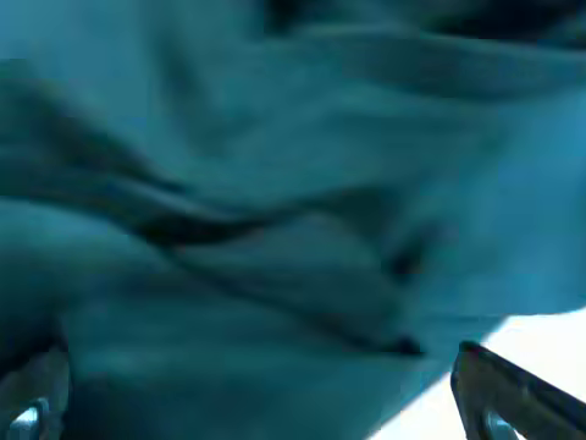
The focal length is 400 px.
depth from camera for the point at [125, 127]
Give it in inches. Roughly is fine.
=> 4 inches
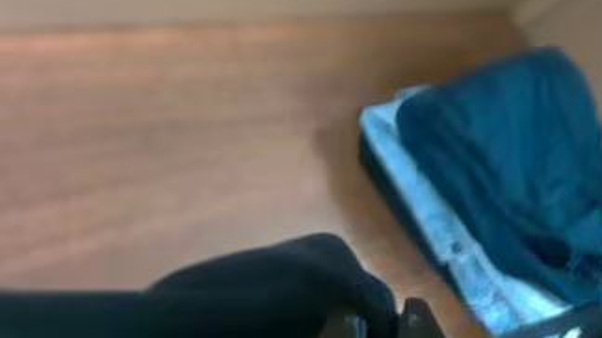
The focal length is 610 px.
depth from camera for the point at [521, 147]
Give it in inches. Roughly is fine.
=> 20 inches
